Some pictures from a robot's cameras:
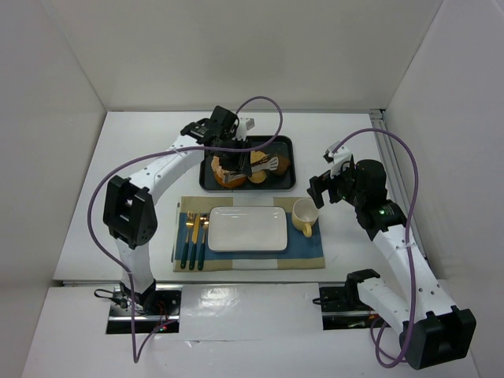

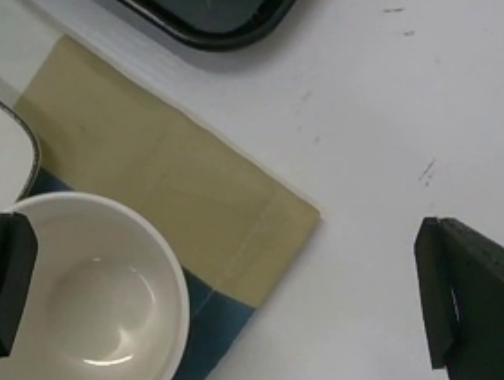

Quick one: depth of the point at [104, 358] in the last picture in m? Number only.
0.314

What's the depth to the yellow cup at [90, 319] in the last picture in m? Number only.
0.316

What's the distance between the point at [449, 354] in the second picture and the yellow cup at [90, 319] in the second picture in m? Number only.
0.211

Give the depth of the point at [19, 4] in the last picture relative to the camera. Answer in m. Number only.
0.340

